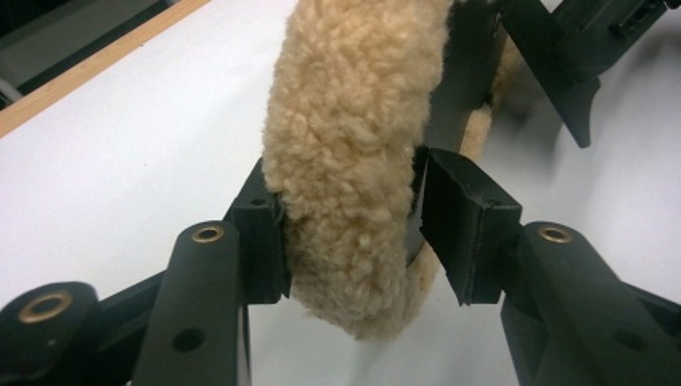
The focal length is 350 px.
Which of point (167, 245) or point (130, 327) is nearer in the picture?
point (130, 327)

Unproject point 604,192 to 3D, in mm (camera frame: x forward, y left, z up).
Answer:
(167, -127, 1)

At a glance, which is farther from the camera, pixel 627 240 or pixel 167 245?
pixel 167 245

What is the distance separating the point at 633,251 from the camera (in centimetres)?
14.7

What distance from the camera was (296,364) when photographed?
0.14 m

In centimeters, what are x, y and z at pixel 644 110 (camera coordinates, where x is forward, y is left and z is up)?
(19.4, -17.0, 4.7)

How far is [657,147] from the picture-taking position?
6.98 inches

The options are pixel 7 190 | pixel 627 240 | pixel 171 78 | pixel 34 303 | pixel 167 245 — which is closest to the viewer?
pixel 34 303

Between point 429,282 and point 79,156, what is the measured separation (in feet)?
0.85

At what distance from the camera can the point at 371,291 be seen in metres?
0.09

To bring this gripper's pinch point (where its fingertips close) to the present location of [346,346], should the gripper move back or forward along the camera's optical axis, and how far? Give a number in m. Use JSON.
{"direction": "forward", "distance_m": 0.035}

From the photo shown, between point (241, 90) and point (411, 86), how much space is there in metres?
0.22

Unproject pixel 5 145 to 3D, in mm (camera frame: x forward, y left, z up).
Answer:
(279, 269, 38)

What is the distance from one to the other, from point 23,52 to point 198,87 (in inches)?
65.64

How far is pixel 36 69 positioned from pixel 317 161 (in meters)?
1.77

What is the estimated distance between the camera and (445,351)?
0.445ft

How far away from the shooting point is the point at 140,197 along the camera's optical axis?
216mm

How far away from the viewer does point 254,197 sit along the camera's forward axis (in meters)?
0.09

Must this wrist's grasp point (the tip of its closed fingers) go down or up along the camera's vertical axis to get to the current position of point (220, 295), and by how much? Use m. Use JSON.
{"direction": "down", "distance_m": 0.022}

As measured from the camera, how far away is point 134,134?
10.18 inches

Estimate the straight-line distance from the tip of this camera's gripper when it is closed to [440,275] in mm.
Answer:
72

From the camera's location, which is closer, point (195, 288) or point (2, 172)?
point (195, 288)

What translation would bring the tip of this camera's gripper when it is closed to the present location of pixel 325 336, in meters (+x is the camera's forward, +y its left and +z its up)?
(0.039, 0.011, -0.065)

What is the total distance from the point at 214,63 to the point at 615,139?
29.6 centimetres

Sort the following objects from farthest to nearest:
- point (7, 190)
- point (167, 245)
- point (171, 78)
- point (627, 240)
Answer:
point (171, 78) → point (7, 190) → point (167, 245) → point (627, 240)

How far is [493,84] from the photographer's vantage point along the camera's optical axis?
20.2 cm

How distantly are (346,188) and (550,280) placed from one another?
4.4 cm
